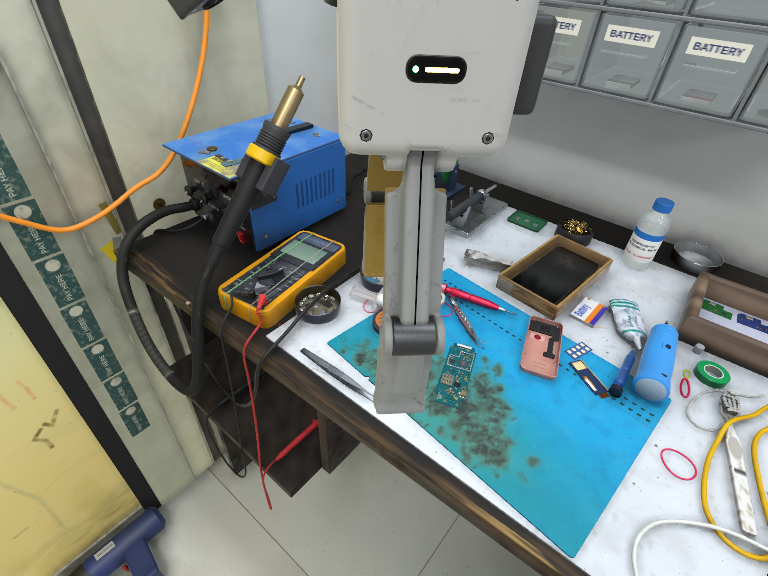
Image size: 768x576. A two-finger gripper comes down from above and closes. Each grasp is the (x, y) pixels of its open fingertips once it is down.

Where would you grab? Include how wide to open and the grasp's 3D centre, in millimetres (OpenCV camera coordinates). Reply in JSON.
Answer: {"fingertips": [[623, 231], [668, 247]], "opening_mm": 65, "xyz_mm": [402, -74, 668]}

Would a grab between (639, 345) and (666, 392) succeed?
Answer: No

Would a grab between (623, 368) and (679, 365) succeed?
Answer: Yes

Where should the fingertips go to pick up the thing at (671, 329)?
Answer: [[628, 355], [677, 375]]

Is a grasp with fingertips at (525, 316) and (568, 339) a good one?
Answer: Yes

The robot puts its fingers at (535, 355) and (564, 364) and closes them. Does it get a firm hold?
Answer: Yes

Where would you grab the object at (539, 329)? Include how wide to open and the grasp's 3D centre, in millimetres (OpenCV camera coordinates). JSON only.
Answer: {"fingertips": [[534, 345], [567, 356]], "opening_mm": 41, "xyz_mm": [210, 79, 544]}

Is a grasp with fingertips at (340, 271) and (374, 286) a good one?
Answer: No

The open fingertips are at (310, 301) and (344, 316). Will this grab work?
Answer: Yes

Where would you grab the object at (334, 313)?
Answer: [[305, 303], [343, 320]]

